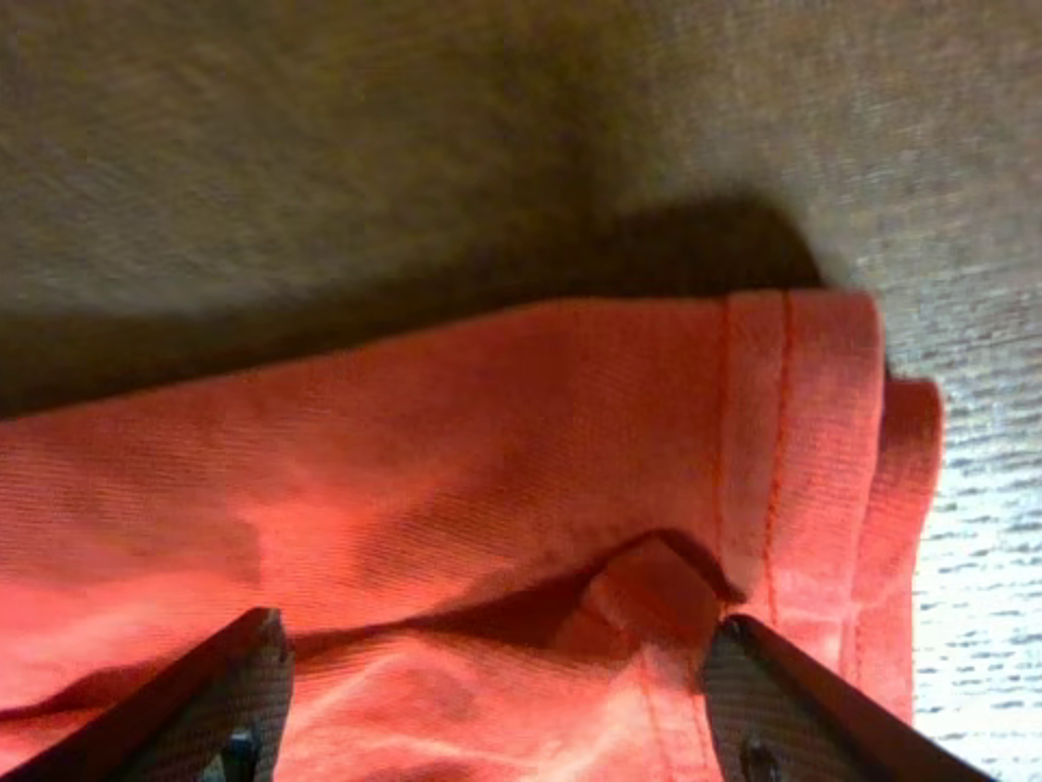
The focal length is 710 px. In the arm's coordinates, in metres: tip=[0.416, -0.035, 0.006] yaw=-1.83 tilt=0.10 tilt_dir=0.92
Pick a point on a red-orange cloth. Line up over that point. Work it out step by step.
Red-orange cloth: at (526, 485)
Where the gripper would land: (495, 647)
Error right in the image ~ 0.003 m
Error up in the image ~ 0.024 m
Image right, in the arm's axes = (cos(yaw), sin(yaw)) = (cos(-1.83), sin(-1.83)) = (-0.256, -0.967)
Image up, in the arm's axes = (-sin(yaw), cos(yaw)) = (0.967, -0.256)
Move = error right * image right + error up * image up = 0.003 * (-0.256, -0.967) + 0.024 * (0.967, -0.256) = (0.022, -0.009) m
Goal = tip + move = (0.416, -0.035) + (0.022, -0.009) = (0.438, -0.044) m
Length of the move = sqrt(0.022**2 + (-0.009)**2) = 0.024 m
Already lined up (within 0.02 m)? 0.024 >= 0.02, so no
